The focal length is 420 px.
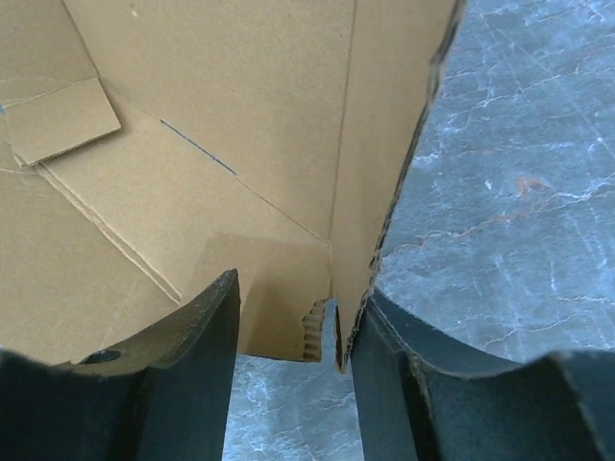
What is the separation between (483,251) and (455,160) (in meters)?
0.053

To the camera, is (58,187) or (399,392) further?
(58,187)

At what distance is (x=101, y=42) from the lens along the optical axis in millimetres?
198

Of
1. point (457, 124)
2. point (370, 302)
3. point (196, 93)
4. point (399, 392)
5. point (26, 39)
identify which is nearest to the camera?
point (399, 392)

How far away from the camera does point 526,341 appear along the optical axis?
20.1cm

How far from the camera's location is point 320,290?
0.178m

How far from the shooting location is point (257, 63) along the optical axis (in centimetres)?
14.0

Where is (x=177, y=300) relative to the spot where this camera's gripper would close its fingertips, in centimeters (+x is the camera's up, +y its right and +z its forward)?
(-1.3, -5.1, 2.9)

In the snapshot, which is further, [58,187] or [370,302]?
[58,187]

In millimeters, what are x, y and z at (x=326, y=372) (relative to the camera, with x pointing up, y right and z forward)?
(-67, 9, 195)

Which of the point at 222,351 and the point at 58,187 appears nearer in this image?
the point at 222,351

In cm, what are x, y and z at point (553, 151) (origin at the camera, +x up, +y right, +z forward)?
(4.5, 13.8, 23.6)

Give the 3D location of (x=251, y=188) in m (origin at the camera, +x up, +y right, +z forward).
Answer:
(0.020, -0.027, 0.201)

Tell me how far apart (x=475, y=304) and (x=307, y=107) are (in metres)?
0.133

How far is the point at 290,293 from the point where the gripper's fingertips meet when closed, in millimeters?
29

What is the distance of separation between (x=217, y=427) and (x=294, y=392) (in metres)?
0.089

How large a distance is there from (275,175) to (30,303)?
0.121 metres

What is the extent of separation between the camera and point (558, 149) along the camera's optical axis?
23.6 centimetres

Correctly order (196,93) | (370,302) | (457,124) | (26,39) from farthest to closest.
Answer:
(457,124)
(26,39)
(196,93)
(370,302)

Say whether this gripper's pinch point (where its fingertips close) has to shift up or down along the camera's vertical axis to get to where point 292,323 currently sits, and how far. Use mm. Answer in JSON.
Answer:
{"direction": "down", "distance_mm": 21}

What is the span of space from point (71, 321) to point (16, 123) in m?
0.111

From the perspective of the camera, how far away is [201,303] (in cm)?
10.8

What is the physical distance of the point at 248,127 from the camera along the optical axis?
6.63 inches

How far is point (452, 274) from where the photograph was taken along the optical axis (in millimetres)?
212

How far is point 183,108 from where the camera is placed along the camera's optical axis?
0.628 ft

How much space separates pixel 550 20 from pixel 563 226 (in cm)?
14.1

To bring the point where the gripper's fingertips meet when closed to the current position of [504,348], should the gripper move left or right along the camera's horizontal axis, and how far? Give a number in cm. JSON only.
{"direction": "right", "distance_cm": 10.0}
